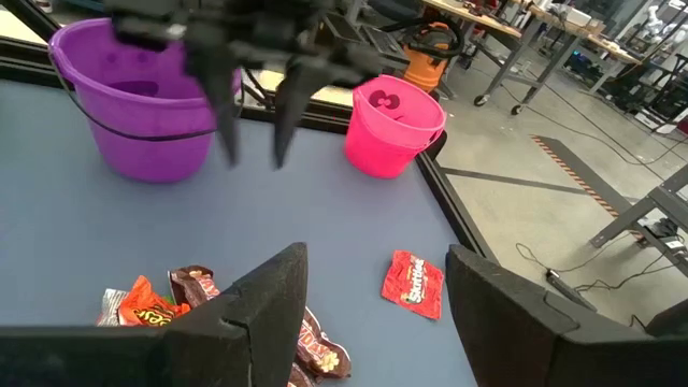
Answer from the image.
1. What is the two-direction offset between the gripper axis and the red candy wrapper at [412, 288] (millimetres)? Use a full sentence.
To center the red candy wrapper at [412, 288] on the tool axis, the gripper moves 68 mm to the right and 196 mm down.
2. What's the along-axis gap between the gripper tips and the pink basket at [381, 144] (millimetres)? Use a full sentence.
Looking down the gripper's axis, the fingertips are behind the pink basket at [381, 144] by 410 mm.
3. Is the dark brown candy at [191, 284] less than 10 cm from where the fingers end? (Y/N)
N.
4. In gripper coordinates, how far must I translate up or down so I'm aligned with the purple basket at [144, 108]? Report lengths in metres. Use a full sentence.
The up/down offset of the purple basket at [144, 108] from the tool axis, in the end effector's frame, is 0.021 m up.
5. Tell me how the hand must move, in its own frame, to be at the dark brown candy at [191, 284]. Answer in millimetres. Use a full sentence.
Measured from the fingertips in the gripper frame, the dark brown candy at [191, 284] lies 150 mm to the left, 128 mm down and 168 mm forward.
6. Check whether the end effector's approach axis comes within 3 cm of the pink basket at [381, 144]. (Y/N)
N.
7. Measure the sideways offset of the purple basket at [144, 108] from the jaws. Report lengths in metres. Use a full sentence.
The left-right offset of the purple basket at [144, 108] with respect to the end effector is 0.190 m to the left.
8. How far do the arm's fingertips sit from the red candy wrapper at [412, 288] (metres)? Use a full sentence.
The red candy wrapper at [412, 288] lies roughly 0.330 m from the fingertips.
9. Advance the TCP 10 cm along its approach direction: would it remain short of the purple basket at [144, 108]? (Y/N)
Y.
